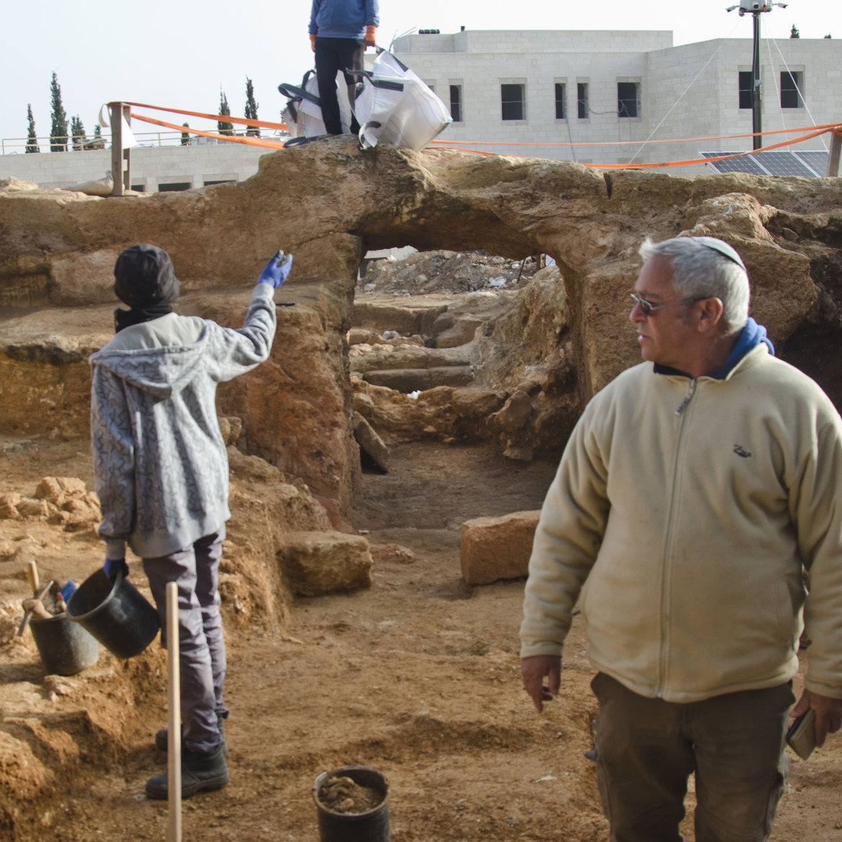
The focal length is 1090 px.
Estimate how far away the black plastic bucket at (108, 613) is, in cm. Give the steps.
Edges: (84, 581), (147, 645)
True span ≈ 29.4 cm
Span in pixels = √((147 − 84)² + (645 − 581)²) = 90 px
Depth = focal length × true span / span in pixels = 1090 × 29.4 / 90 = 356.1 cm
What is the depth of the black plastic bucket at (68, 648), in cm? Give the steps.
Edges: (36, 645), (99, 645)
True span ≈ 24.3 cm
Span in pixels = 99 − 36 = 63 px
Depth = focal length × true span / span in pixels = 1090 × 24.3 / 63 = 420.4 cm
